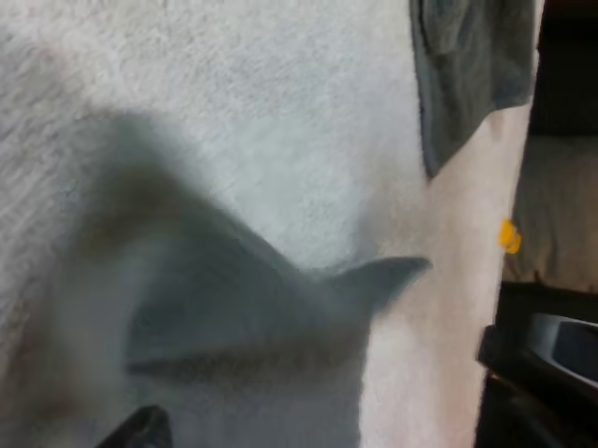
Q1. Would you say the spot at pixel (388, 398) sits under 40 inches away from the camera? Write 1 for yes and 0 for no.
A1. 1

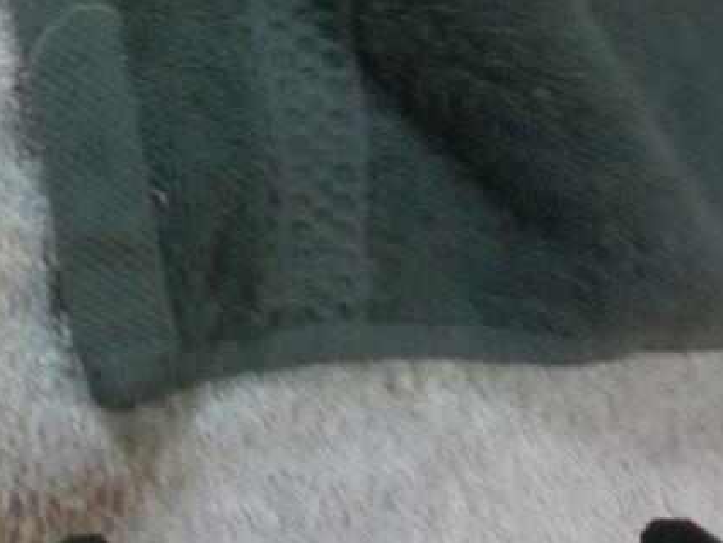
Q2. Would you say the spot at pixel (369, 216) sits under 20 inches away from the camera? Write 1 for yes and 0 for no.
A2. 1

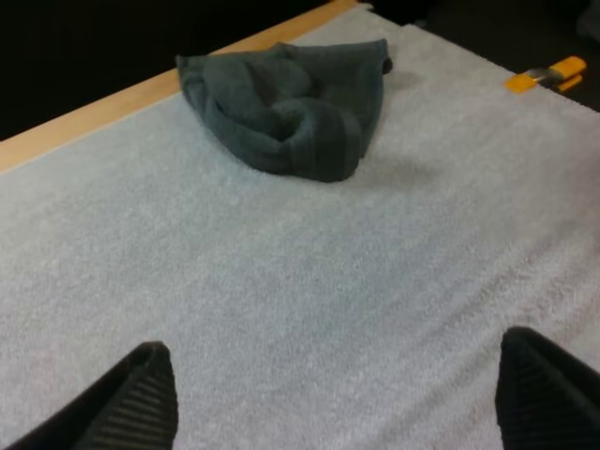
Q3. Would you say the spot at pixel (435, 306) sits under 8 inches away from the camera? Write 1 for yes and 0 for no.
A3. 0

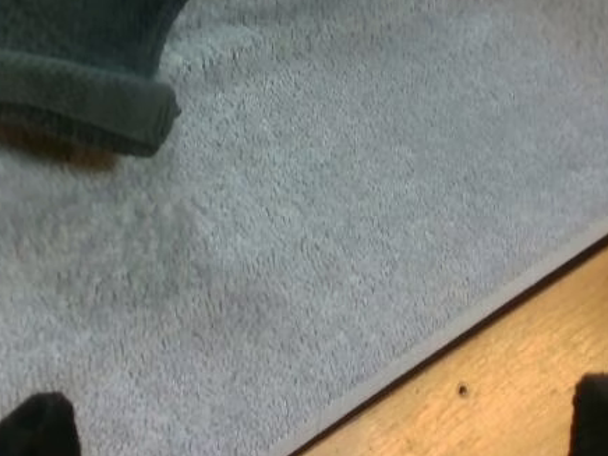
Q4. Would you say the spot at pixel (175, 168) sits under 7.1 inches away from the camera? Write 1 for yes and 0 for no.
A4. 0

